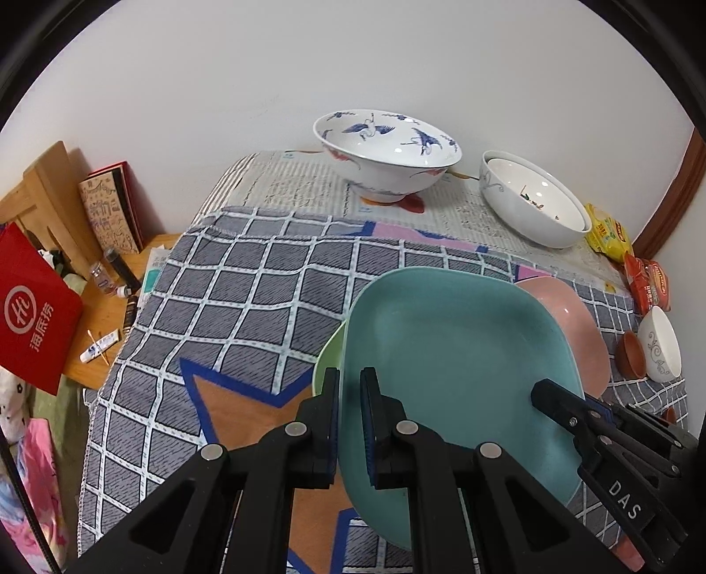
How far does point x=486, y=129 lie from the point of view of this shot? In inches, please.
12.9in.
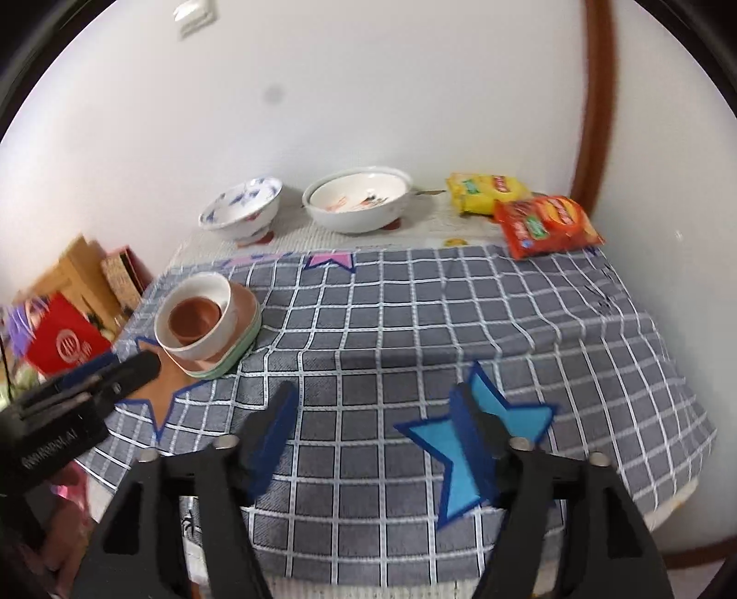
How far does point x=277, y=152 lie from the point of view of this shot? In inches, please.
20.0in.
